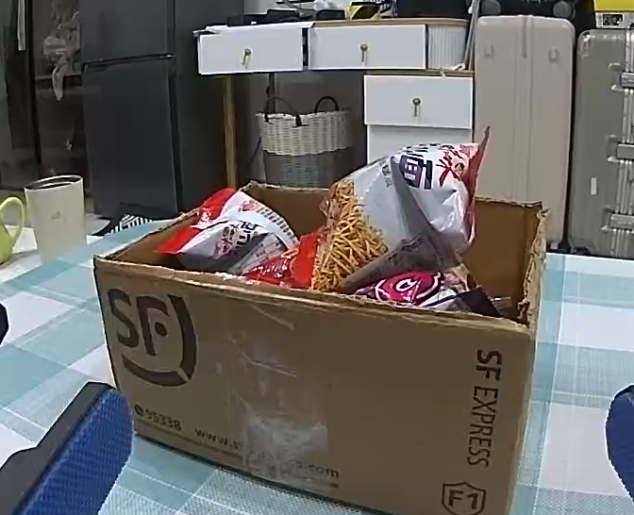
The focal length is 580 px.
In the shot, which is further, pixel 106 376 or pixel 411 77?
pixel 411 77

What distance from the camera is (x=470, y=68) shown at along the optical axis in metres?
2.023

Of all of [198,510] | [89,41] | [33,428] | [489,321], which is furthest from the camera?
[89,41]

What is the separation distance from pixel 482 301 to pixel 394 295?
4.2 cm

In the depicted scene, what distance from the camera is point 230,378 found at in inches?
11.24

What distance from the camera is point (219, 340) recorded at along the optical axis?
0.280 m

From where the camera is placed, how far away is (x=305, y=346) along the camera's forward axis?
25.7 centimetres

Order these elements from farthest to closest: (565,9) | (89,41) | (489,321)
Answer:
1. (89,41)
2. (565,9)
3. (489,321)

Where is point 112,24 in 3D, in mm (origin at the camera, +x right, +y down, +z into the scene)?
(-1093, -1201, 2732)

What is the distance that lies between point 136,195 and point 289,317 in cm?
291.9

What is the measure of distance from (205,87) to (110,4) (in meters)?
0.702

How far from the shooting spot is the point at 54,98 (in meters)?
3.283

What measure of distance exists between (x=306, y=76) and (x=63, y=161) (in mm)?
1668

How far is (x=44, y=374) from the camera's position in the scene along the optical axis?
428mm

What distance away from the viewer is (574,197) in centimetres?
200.7

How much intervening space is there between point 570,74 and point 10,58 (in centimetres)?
338.4

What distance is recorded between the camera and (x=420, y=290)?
26.7cm

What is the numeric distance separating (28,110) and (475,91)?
2.877 meters

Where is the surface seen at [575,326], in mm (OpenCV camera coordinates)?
(222, 62, 465)

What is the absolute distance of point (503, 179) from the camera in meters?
2.098

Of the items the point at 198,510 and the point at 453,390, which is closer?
the point at 453,390

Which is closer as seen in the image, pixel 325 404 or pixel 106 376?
pixel 325 404

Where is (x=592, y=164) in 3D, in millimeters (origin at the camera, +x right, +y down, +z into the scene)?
(1008, -336, 1937)
